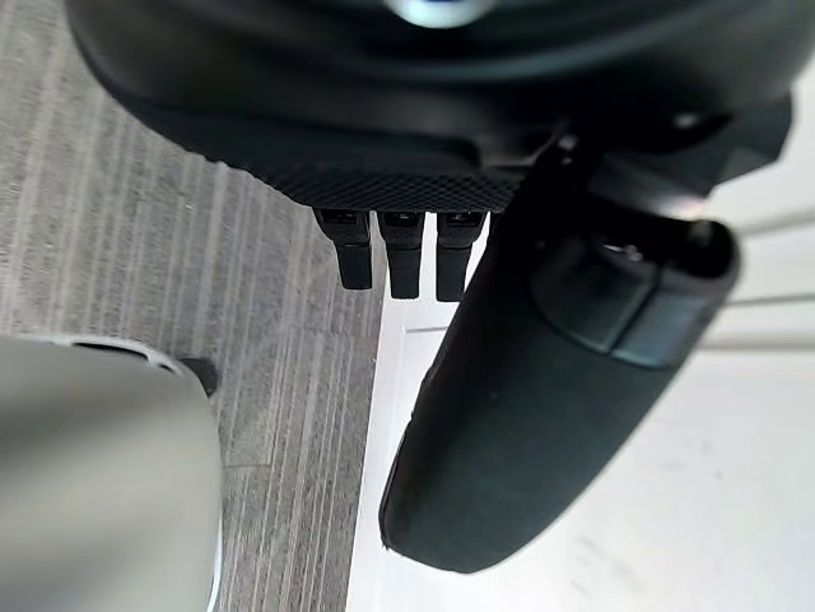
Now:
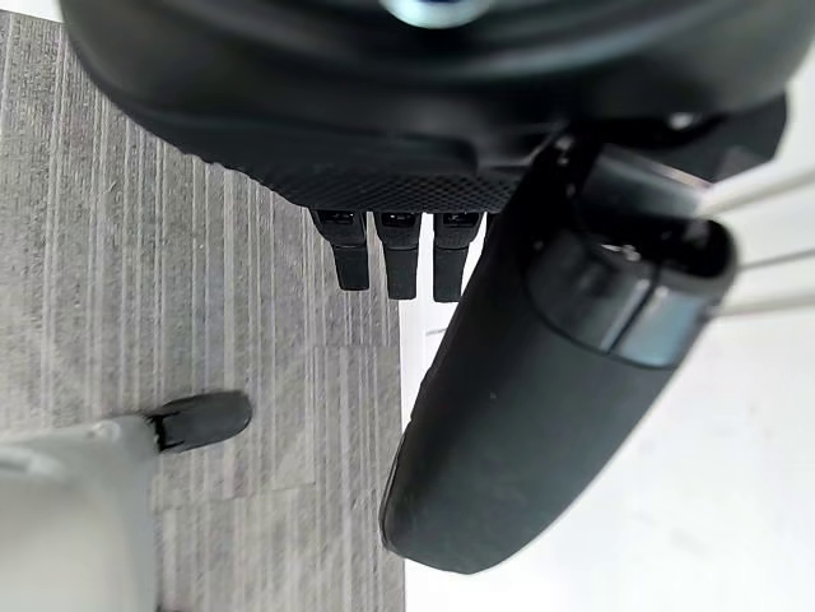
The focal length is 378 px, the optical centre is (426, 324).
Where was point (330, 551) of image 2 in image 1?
[276, 536]
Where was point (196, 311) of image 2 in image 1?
[173, 271]
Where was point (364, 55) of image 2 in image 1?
on the gripper
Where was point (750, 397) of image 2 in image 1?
[711, 434]
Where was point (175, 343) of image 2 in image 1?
[145, 301]
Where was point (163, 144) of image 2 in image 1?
hidden
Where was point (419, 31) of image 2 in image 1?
on the gripper
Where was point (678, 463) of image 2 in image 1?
[630, 491]
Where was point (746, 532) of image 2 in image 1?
[688, 570]
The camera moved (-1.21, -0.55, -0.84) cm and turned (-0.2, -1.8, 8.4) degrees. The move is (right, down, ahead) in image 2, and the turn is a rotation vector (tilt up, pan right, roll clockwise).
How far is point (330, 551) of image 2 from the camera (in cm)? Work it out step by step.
Match in image 1: (276, 536)
Lens distortion: small
Without the rotation = (276, 536) rotated by (0.2, 1.8, -8.4) degrees = (322, 551)
Shift in x = 322 - 330 = -8 px, too small to triangulate
Depth by eye ≈ 60.5 cm
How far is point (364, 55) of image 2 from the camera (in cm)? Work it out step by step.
Match in image 1: it moves with the camera, so can't triangulate
Depth by eye ≈ 4.1 cm
